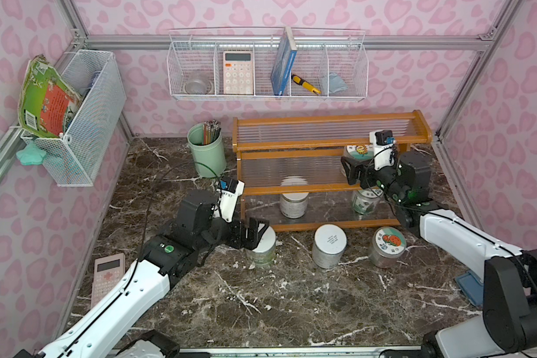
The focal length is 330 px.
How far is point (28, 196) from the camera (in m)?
0.780
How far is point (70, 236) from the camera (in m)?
0.929
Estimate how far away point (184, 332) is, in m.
0.805
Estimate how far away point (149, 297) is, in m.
0.506
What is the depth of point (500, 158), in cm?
97.7
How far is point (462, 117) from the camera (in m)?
1.163
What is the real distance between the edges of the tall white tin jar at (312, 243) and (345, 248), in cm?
8.4
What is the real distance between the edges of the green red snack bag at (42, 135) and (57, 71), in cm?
16.4
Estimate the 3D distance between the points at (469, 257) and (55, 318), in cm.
98.1
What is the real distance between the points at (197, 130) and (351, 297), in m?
0.673
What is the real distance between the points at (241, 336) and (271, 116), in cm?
73.0
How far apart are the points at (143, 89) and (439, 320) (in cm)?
110.7
